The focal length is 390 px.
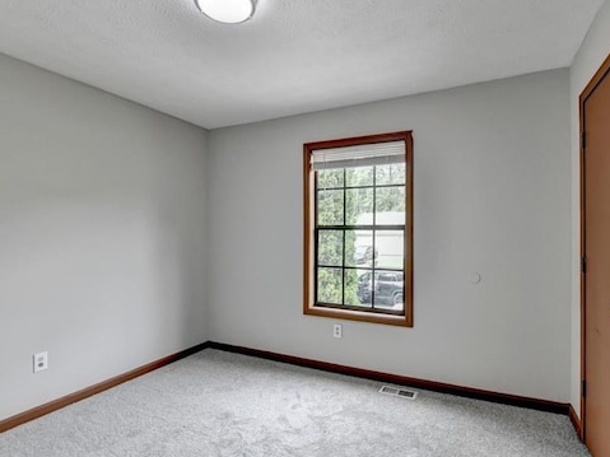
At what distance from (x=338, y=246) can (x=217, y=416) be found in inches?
69.3

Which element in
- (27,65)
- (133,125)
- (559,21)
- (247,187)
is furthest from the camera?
(247,187)

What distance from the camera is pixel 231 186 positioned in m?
4.17

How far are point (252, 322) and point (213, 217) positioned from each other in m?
1.22

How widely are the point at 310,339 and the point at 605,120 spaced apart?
281cm

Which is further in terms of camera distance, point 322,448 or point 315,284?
point 315,284

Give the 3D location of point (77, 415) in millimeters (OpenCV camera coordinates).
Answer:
(-1583, 1297, 2748)

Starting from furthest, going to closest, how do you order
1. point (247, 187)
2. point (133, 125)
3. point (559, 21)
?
1. point (247, 187)
2. point (133, 125)
3. point (559, 21)

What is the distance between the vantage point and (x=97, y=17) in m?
2.05

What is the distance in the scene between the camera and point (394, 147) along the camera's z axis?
3.32 m

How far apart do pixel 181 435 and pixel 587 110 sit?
3134mm

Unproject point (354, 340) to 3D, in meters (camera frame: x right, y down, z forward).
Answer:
(0.44, 1.00, 3.52)

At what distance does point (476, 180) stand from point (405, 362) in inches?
62.4

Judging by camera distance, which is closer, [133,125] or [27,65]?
[27,65]

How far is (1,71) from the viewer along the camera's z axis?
251 cm

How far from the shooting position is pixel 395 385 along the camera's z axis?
3.28 metres

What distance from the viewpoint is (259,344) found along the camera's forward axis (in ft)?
13.2

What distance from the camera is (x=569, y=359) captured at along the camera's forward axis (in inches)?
107

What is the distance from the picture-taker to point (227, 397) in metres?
3.05

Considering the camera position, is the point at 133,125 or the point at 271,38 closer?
the point at 271,38

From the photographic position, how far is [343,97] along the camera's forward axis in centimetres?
329

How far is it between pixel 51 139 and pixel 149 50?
1.05 meters

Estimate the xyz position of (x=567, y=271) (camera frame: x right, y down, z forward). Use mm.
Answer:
(1812, 297, 2719)
